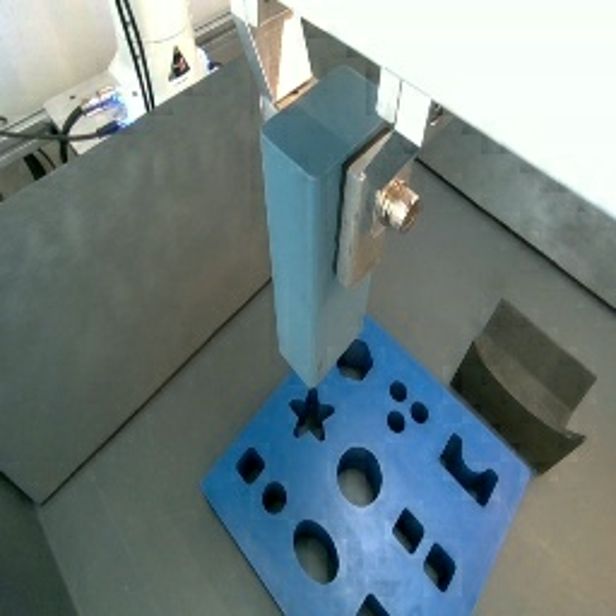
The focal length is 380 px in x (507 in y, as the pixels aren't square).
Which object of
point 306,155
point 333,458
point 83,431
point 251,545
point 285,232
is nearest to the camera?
point 306,155

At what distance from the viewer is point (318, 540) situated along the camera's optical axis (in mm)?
367

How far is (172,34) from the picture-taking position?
1.772 feet

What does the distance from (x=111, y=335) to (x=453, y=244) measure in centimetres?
47.2

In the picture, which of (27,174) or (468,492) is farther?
(27,174)

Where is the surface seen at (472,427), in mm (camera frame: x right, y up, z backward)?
(175, -89, -382)

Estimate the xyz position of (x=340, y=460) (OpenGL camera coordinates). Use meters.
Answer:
(0.039, -0.112, -0.375)

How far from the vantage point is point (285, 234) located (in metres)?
0.145

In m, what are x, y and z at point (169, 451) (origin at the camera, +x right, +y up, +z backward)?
(-0.146, -0.117, -0.418)

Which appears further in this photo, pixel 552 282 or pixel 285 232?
pixel 552 282

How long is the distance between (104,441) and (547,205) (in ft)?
2.084

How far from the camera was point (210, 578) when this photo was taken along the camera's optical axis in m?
0.363

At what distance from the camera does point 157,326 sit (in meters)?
0.443

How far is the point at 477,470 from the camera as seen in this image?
0.363 metres

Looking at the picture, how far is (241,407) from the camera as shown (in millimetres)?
442

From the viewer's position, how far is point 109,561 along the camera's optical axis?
1.206 ft

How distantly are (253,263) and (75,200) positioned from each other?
21.2 centimetres

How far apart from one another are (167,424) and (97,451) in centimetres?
7.7

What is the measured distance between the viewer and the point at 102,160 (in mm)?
401

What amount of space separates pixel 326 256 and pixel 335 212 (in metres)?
0.015

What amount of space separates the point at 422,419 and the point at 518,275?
0.259 metres

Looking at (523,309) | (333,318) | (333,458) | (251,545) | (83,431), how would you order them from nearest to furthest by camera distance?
(333,318)
(251,545)
(333,458)
(83,431)
(523,309)

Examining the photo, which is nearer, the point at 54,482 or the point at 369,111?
the point at 369,111
